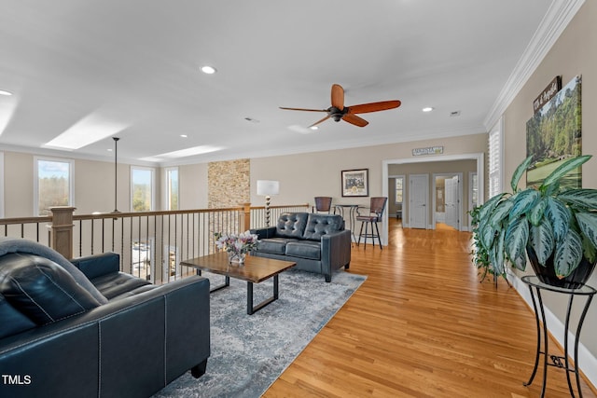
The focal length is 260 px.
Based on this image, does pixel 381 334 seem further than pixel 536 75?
No

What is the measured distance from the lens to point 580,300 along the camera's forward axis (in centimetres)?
182

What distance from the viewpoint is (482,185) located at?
5.14 m

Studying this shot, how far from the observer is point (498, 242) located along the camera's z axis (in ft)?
4.60

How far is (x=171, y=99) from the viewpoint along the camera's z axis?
3.78 m

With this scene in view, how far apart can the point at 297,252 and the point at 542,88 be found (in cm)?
325

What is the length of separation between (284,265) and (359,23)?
7.92 ft

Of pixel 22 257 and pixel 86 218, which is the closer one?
pixel 22 257

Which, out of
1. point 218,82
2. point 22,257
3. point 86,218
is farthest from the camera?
point 218,82

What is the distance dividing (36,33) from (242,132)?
3.66 metres

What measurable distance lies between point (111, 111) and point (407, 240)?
6883 millimetres

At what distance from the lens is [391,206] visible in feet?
37.5

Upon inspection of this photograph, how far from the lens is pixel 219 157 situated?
8766 mm

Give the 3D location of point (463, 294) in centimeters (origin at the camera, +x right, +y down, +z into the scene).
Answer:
(196, 113, 310)

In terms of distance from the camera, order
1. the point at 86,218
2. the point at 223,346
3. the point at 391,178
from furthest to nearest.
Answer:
the point at 391,178
the point at 86,218
the point at 223,346

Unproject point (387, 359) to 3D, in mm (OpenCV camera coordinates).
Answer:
(645, 1161, 1882)

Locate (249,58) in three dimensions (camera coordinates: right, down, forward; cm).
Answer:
(-51, -146, 270)

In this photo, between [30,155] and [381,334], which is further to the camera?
[30,155]

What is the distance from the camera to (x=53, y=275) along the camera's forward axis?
1085 mm

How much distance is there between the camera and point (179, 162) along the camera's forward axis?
961 cm

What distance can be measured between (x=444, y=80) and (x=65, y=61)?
426 centimetres

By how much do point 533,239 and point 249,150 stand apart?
289 inches

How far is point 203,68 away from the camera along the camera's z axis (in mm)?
2900
